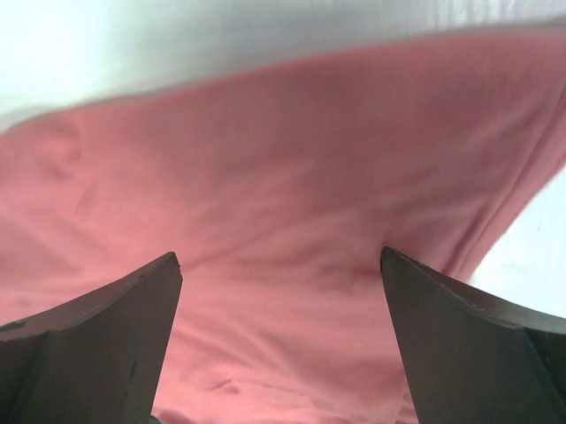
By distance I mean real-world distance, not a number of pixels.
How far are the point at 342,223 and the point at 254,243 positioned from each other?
4.7 cm

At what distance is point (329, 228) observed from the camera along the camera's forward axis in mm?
160

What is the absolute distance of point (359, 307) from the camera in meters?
0.179

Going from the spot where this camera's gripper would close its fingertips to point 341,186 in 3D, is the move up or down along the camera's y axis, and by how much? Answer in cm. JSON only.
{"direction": "up", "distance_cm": 3.0}

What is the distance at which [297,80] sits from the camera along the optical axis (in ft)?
0.423

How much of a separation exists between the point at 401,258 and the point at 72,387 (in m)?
0.107

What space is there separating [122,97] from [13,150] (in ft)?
0.244

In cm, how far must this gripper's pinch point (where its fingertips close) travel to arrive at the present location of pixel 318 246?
2.5

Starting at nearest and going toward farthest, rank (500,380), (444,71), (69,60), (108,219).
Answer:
(500,380) → (444,71) → (69,60) → (108,219)

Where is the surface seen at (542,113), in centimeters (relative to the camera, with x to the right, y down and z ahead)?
(8.6, -3.4, 11.2)

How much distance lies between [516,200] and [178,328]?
20.1 centimetres

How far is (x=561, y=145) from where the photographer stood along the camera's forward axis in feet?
0.375

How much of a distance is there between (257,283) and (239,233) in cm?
3.2

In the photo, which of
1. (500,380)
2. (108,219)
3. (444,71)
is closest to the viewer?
(500,380)

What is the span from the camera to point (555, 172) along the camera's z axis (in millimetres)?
120

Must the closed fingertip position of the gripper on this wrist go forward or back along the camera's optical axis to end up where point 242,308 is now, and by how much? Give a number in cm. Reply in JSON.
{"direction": "forward", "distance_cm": 5.2}

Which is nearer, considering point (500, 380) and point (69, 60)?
point (500, 380)

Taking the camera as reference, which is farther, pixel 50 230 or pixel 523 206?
pixel 50 230

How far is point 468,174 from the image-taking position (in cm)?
12.9

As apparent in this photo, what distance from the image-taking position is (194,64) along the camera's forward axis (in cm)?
13.6

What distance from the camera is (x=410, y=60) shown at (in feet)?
0.378

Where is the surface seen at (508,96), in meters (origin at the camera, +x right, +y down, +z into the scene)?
(0.075, -0.040, 0.113)

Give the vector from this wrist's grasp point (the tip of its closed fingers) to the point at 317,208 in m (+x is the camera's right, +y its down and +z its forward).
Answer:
(0.017, -0.021, 0.007)

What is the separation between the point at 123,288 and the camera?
10.1 centimetres

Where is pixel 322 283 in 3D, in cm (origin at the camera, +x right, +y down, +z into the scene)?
(2.0, 3.5, 17.8)

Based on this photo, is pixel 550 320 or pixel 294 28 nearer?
pixel 550 320

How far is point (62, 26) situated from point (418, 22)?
141mm
